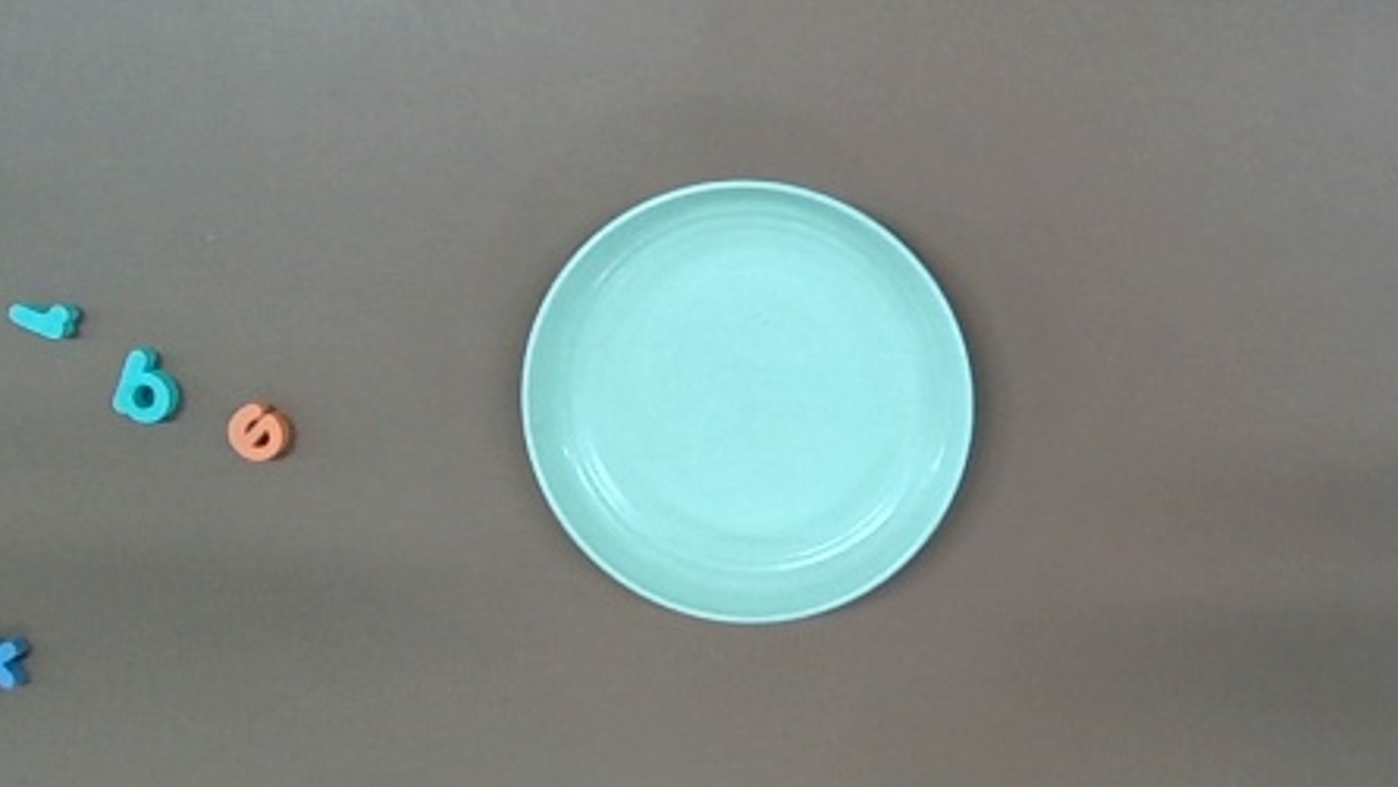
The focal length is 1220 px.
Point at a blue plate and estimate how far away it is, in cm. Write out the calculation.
Position in the image: (747, 396)
Edge pixels: (525, 402), (970, 402)
Apparent span = 970 − 525 = 445 px
Real span ≈ 19.7 cm
Distance from the camera = focal length × real span / apparent span = 1220 × 19.7 / 445 = 54.0 cm
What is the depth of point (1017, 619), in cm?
57.3
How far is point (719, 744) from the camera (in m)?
0.59
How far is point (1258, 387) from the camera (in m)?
0.55
